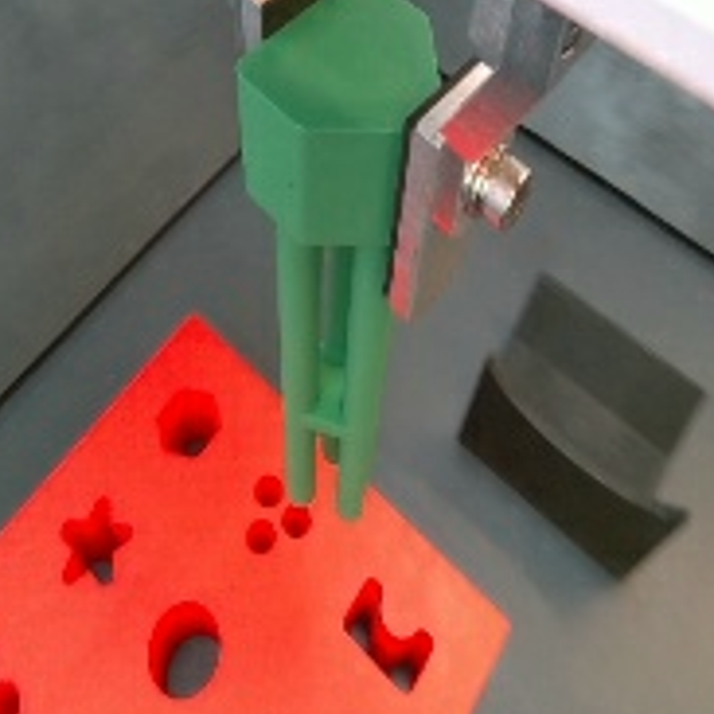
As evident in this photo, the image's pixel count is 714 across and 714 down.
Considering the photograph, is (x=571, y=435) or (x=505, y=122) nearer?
(x=505, y=122)

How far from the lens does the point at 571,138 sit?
534 mm

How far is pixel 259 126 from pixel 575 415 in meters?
0.342

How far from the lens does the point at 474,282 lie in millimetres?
474

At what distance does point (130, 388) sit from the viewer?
35.3 cm

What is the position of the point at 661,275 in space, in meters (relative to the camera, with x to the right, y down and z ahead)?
(0.238, -0.049, 0.493)

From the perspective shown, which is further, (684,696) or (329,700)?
(684,696)

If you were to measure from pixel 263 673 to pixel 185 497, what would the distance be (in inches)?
3.23

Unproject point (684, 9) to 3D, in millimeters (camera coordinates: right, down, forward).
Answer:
(34, -27, 65)

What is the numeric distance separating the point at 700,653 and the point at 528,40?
36.1 cm

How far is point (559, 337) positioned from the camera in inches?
17.07

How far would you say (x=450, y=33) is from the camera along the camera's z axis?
585 millimetres

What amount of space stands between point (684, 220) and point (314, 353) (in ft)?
1.408

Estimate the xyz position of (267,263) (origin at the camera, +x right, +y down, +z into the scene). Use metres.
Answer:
(-0.069, -0.054, 0.462)

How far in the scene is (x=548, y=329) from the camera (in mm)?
436

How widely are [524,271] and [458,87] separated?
14.99 inches

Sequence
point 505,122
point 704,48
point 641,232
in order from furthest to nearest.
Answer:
point 641,232 > point 505,122 > point 704,48

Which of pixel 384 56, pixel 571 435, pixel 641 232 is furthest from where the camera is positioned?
pixel 641 232

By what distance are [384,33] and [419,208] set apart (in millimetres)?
39

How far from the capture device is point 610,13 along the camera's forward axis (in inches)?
2.77

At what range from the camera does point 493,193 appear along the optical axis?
112 millimetres

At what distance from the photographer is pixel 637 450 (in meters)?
0.416

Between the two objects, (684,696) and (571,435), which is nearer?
(684,696)
